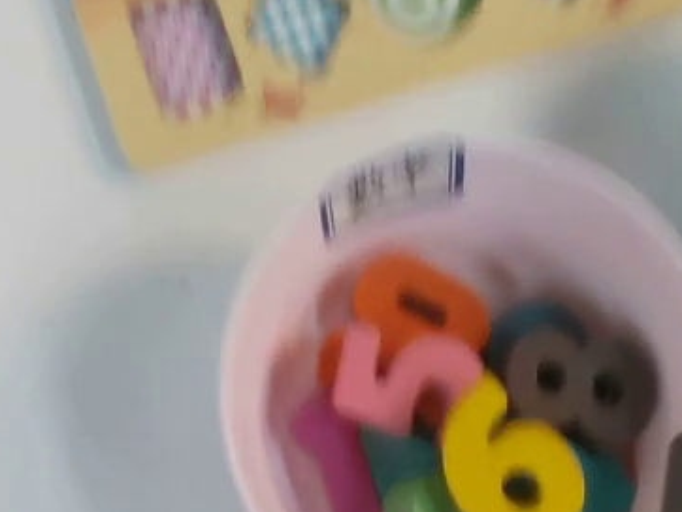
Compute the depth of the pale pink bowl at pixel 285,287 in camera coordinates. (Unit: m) 0.280
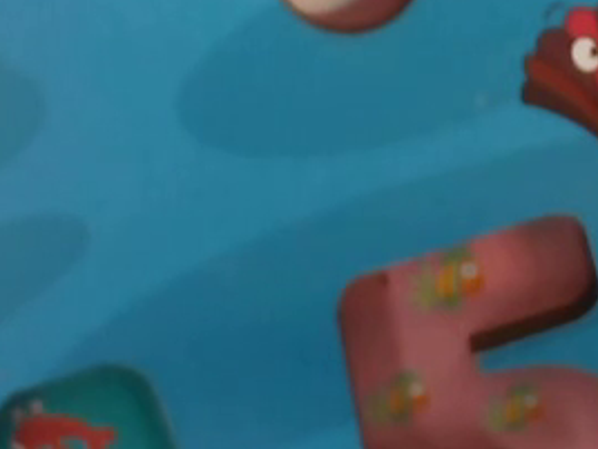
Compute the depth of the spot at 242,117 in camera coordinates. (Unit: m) 0.113
